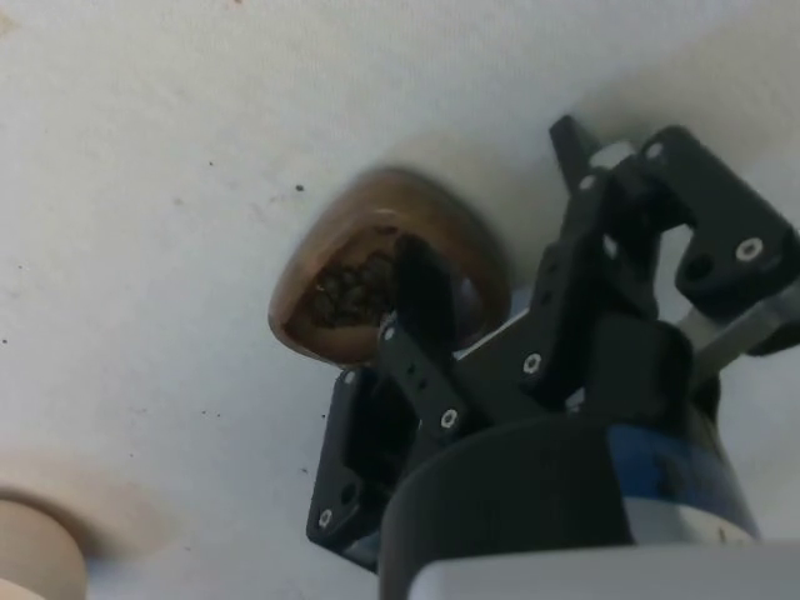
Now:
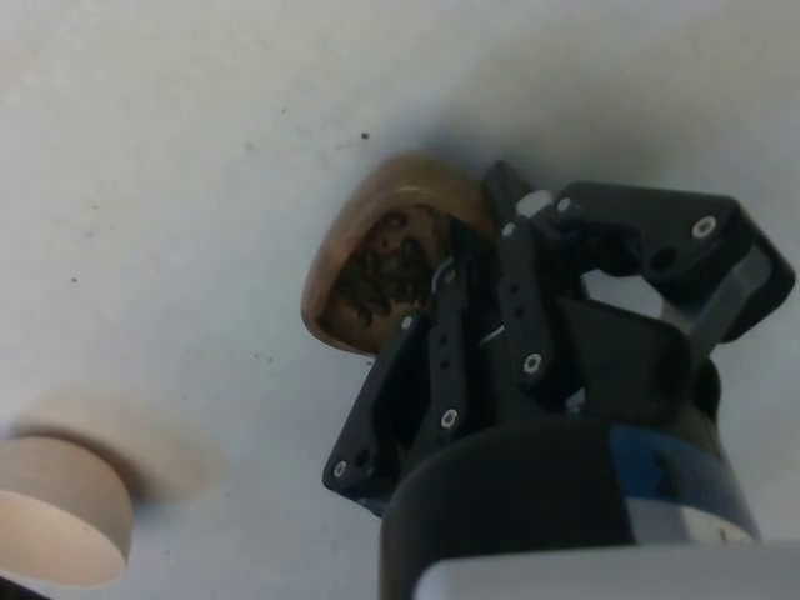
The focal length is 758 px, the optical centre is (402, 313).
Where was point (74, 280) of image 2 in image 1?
[5, 342]
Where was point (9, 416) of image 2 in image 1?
out of view
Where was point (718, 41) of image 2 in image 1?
[665, 82]
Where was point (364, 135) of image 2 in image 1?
[298, 187]
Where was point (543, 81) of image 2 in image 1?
[483, 128]
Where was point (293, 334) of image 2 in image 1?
[241, 388]
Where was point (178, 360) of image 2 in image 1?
[123, 418]
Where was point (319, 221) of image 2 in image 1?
[259, 275]
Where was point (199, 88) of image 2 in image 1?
[118, 143]
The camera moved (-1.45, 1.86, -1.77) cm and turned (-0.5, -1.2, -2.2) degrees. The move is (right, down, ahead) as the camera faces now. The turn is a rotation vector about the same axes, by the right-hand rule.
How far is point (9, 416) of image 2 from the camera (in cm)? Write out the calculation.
Match in image 1: out of view, so can't triangulate
Depth ≈ 46.2 cm
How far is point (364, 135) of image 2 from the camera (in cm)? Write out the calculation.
Match in image 1: (298, 187)
Lens distortion: small
Corrected for the turn = (298, 187) rotated by (0.5, 1.2, 2.2) degrees = (319, 177)
Shift in x = 319 − 364 = -45 px
Pixels from centre = 319 − 402 = -83 px
Depth = (focal length × move right − pixels from centre × move ahead) / shift = (758 × (-1.45) − (-83) × (-1.77)) / (-45) = (-1099.1 − 146.91) / (-45) = -1246.01 / (-45) = 27.7 cm
